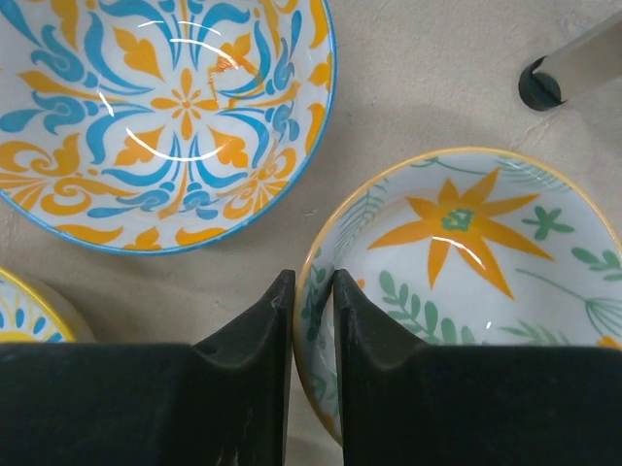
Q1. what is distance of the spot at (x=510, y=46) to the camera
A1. 17.7 centimeters

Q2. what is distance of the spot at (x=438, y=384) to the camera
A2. 3.2 centimeters

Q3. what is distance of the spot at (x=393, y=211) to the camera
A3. 15.0 centimeters

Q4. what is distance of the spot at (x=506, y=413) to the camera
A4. 3.1 centimeters

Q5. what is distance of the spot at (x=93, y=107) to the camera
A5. 15.5 centimeters

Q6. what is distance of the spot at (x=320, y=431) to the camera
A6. 18.5 centimeters

